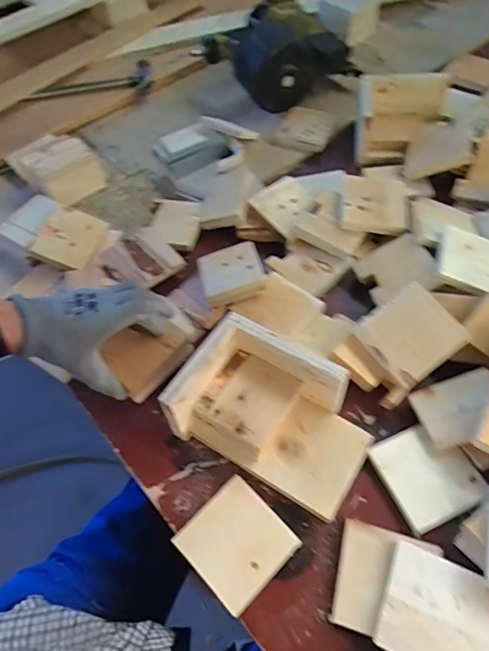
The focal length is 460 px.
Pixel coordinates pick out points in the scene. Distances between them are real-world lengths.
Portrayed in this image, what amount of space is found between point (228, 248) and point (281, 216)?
0.099m

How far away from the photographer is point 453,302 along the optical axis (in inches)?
21.11

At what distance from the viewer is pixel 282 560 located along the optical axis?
1.450 ft

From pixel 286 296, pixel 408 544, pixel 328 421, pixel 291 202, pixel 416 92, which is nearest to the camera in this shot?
pixel 408 544

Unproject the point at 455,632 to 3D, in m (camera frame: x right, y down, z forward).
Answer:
(0.180, 0.262, 0.391)

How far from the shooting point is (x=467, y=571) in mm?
411

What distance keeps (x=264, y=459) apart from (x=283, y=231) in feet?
1.024

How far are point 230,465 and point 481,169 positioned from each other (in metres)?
0.541

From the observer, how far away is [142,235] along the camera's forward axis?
2.140ft

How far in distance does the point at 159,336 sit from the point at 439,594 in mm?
368

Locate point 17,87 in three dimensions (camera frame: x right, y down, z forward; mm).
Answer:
(-359, -378, 725)

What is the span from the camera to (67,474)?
113.1 centimetres

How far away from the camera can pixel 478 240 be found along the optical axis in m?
0.587

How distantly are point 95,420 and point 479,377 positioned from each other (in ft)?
1.414

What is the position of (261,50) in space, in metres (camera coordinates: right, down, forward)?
(0.032, -0.511, 0.850)

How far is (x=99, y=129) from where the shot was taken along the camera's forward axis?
2.800ft

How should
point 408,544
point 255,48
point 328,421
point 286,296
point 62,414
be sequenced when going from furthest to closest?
point 62,414 > point 255,48 > point 286,296 > point 328,421 > point 408,544

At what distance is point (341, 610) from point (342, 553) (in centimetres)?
4.7

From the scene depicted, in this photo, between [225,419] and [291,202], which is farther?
[291,202]

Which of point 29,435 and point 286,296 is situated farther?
point 29,435

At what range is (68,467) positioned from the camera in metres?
1.127

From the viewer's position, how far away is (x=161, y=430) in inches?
20.87
